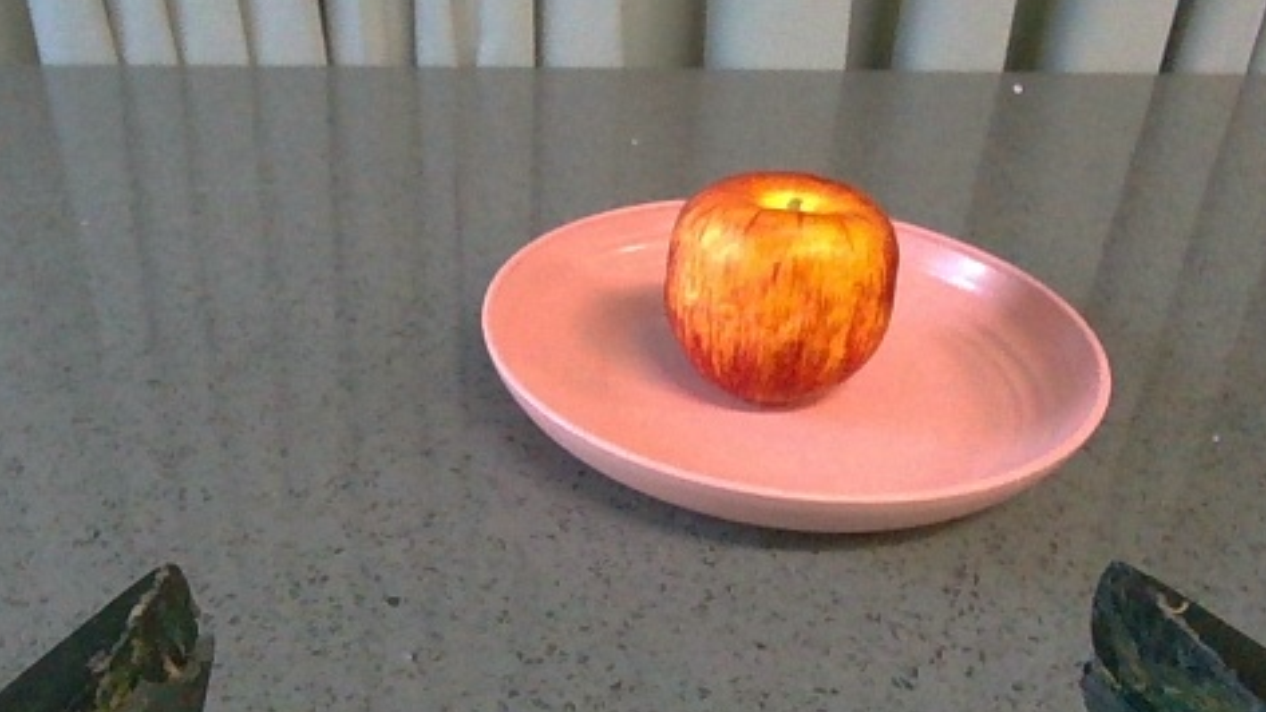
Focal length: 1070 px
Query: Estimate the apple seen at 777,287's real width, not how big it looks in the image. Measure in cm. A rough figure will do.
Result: Approximately 7 centimeters.
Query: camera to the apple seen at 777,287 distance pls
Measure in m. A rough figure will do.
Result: Approximately 0.30 meters.
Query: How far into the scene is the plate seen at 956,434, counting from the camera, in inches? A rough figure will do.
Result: Approximately 13 inches.
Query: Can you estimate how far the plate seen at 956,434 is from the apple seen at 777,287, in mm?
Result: Approximately 78 millimeters.
